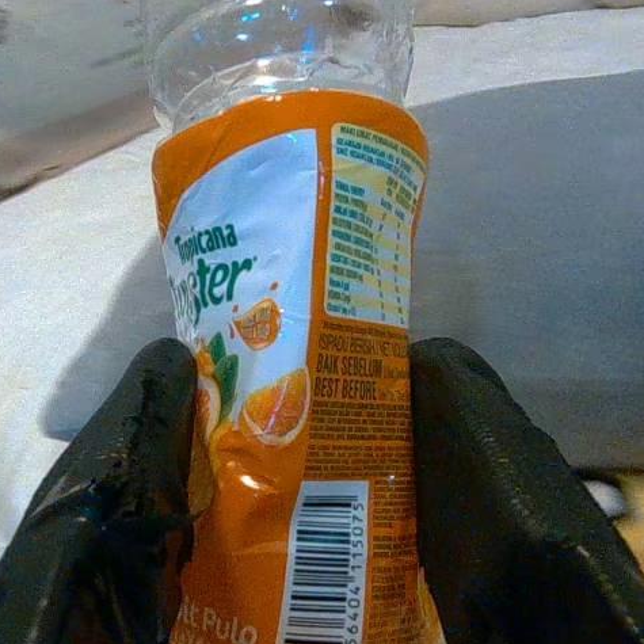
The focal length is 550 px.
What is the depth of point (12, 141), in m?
0.856
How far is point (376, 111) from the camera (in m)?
0.089
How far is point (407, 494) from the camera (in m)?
0.084
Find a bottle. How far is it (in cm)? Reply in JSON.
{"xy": [290, 167], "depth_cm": 8.5}
